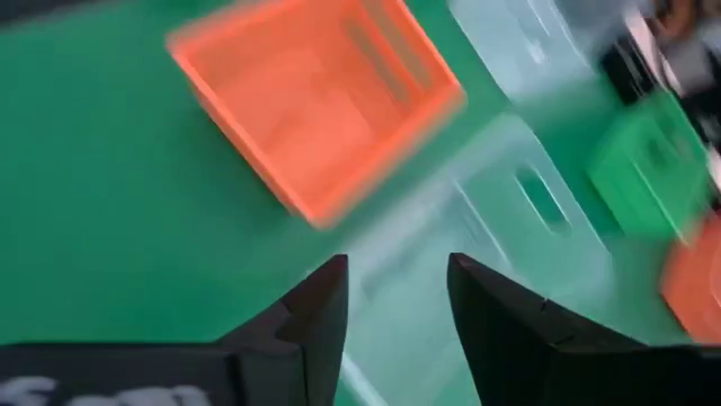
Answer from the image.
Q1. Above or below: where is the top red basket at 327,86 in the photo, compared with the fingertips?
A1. The top red basket at 327,86 appears above the fingertips in the photo.

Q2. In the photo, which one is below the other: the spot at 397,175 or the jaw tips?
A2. In the photo, the jaw tips are below the spot at 397,175.

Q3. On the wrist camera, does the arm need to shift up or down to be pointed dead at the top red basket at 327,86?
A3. Up, toward the top red basket at 327,86.

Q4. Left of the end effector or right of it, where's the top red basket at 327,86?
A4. Left.

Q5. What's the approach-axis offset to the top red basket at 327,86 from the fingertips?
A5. I'd say 19.4 cm.

